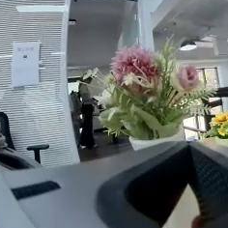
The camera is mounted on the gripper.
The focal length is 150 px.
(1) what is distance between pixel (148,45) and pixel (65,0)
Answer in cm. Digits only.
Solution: 115
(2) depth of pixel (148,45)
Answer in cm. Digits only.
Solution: 167
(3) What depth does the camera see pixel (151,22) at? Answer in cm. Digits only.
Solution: 165
